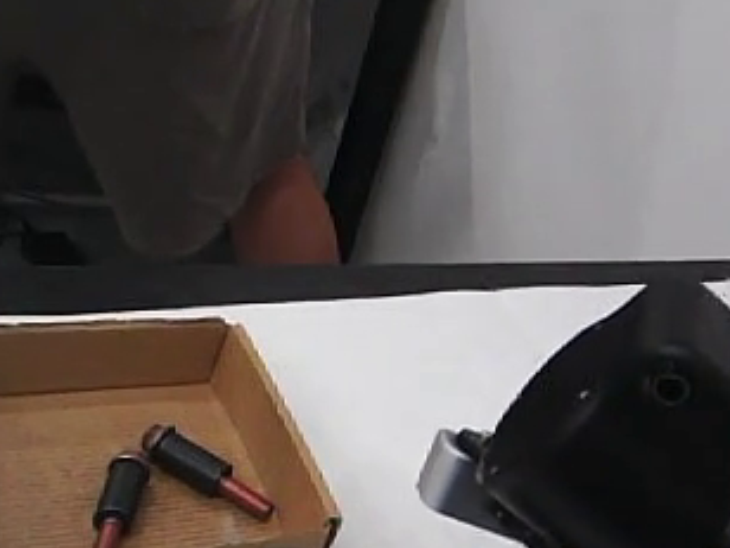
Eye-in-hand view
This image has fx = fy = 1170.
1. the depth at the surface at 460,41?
143.1 centimeters.
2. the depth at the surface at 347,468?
60.9 centimeters.
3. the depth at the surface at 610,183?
122.9 centimeters.
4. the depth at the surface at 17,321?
64.4 centimeters.
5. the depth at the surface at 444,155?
149.2 centimeters.
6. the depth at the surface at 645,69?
116.1 centimeters.
